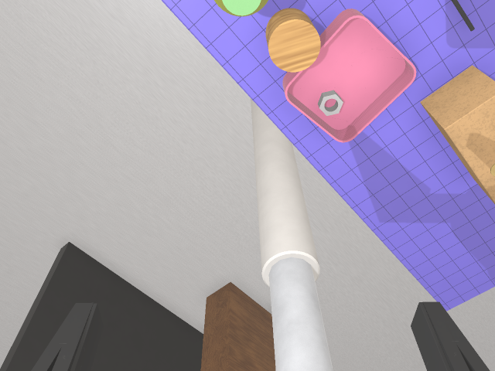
How far does the cylinder lie from the point of view of this shot? (in millimeters) No need to be exact.
=> 455
Determine whether the gripper is lined up with the cylinder to a tolerance of 50 millimetres.
=> no
Please tell me the depth of the spot at pixel (266, 45) as seen from the camera. (in millimeters) No need to be exact.
=> 512
Do we move right or left to line up with the spot at pixel (458, 120)?
=> right
Does the spot at pixel (266, 45) appear on the left or right relative to the tool tip?
=> right
If the hand keeps moving straight where it points, how far until the fingertips are level with the spot at pixel (458, 120)? (in millimeters) No need to be exact.
=> 358
